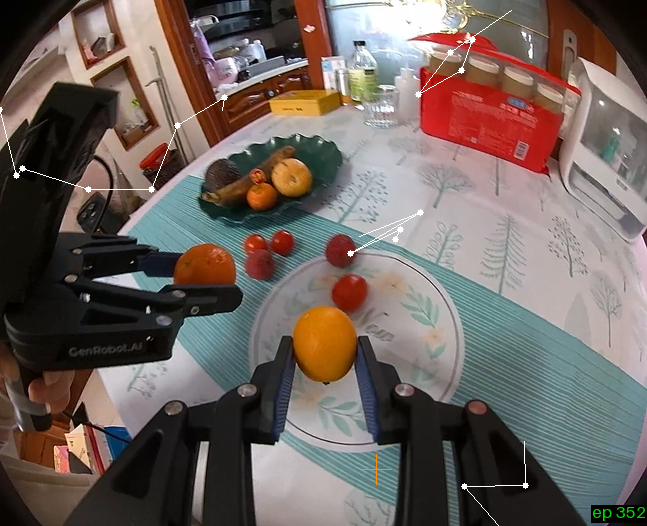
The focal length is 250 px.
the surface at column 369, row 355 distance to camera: 10.0 centimetres.
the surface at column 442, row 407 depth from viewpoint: 7.0 centimetres.
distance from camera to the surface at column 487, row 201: 29.2 centimetres.
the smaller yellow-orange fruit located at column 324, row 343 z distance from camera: 10.5 centimetres.
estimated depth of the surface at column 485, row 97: 26.8 centimetres.
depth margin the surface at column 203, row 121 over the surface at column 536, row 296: 81.0 centimetres.
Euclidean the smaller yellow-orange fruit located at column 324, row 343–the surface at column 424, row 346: 13.8 centimetres.
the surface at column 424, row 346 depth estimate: 20.5 centimetres.
